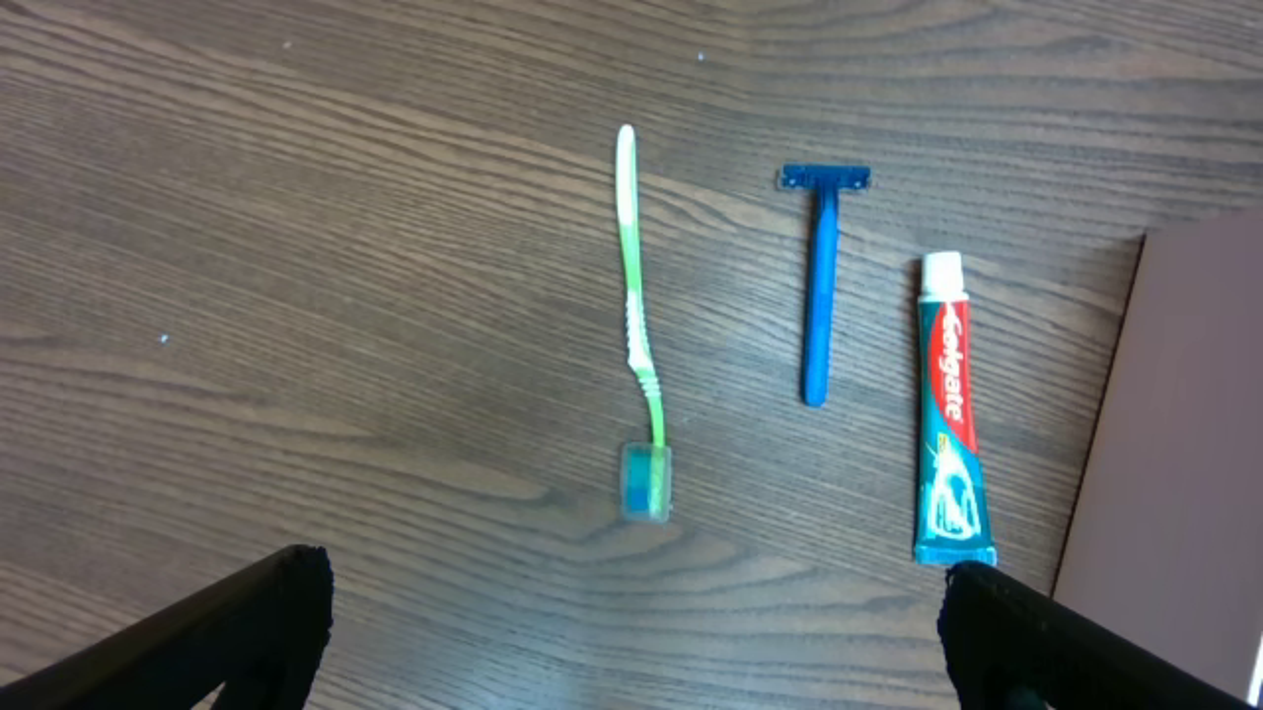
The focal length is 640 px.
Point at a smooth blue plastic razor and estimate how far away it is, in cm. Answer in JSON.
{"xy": [825, 178], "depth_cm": 29.9}
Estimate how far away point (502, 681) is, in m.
0.317
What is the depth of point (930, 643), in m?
0.307
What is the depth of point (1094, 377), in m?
0.303
